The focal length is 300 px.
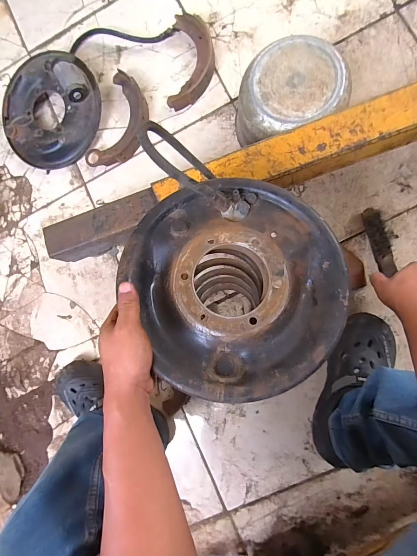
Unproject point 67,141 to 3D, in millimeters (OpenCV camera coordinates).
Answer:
(-333, -321, 711)

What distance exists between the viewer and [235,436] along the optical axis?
63.9cm

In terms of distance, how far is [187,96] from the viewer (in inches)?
27.02

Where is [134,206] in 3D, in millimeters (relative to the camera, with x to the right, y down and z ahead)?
(-133, -128, 543)

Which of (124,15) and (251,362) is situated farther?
(124,15)

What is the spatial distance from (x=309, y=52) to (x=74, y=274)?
0.669m

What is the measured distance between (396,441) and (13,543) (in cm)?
46.3

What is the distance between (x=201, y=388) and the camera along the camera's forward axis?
0.322m

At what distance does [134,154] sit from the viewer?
725 mm

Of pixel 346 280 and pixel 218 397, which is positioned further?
pixel 346 280

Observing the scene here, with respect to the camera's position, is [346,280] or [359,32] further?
[359,32]

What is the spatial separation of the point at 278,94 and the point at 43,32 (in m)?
0.687

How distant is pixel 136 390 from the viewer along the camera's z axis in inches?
12.23

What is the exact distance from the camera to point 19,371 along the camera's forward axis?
736 mm

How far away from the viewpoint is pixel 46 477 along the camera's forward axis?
38.7 cm

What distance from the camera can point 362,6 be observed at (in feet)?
2.136

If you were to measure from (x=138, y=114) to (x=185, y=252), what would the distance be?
0.481 meters

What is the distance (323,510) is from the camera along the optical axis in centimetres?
60.2

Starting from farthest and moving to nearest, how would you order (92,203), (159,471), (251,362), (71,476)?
(92,203) > (71,476) > (251,362) > (159,471)

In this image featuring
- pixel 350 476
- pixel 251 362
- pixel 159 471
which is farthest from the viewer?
pixel 350 476

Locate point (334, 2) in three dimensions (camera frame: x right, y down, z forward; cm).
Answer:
(27.8, -60.5, 66.3)

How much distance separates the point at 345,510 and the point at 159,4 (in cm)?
119.8

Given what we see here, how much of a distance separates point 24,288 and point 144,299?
0.533m
